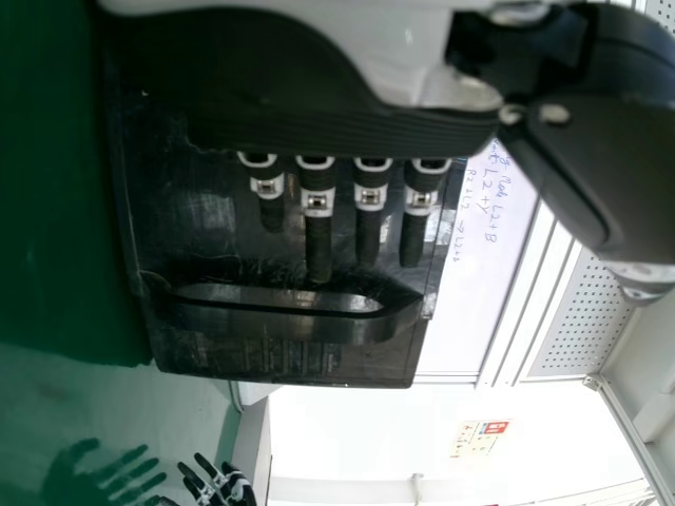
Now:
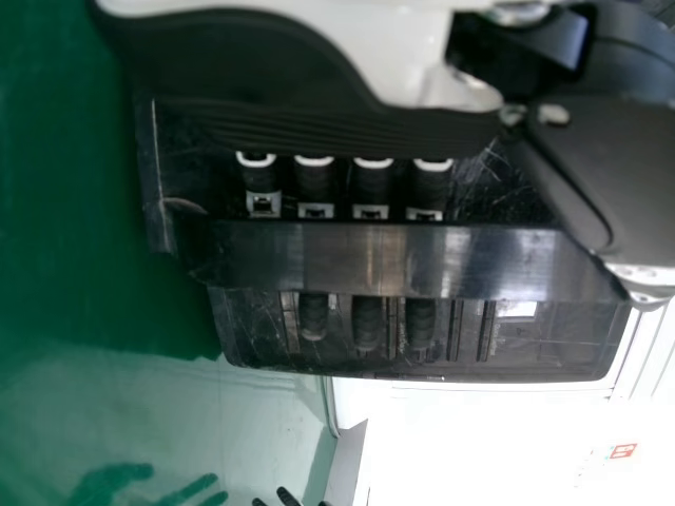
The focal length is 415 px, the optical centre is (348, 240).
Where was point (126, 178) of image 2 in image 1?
[95, 270]
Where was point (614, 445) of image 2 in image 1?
[487, 422]
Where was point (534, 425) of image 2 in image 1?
[413, 403]
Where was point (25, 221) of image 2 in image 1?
[50, 317]
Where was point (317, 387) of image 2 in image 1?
hidden
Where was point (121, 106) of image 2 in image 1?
[90, 225]
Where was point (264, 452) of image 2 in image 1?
[182, 427]
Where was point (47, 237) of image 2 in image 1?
[60, 322]
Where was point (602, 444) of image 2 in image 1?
[475, 421]
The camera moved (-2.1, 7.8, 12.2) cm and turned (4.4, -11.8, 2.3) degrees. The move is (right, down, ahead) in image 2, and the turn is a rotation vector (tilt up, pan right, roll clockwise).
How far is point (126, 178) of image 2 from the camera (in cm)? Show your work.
Same point in image 1: (95, 270)
Lens distortion: too large to triangulate
Depth ≈ 17.5 cm
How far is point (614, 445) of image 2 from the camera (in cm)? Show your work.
Same point in image 1: (487, 422)
Lens distortion: too large to triangulate
Depth ≈ 80.3 cm
